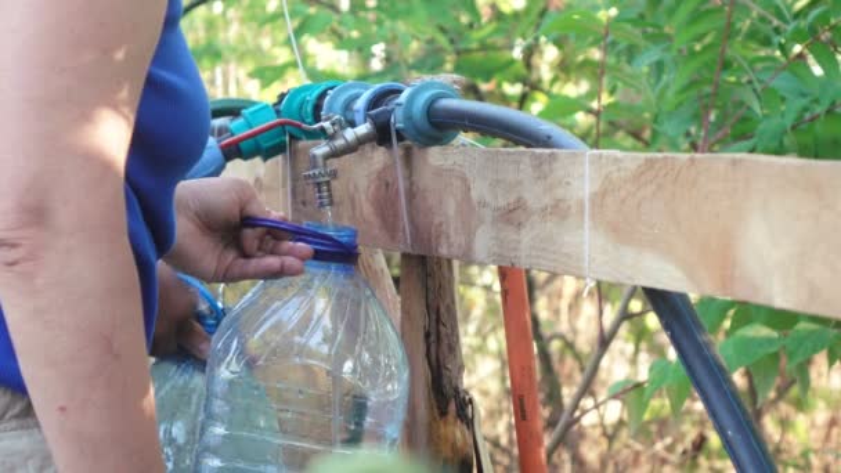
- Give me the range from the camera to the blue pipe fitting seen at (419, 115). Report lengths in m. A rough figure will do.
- 1.5 m.
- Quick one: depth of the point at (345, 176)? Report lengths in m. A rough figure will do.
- 1.6 m.
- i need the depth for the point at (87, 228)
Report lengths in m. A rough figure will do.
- 1.2 m.
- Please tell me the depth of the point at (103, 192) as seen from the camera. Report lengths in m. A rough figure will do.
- 1.2 m.
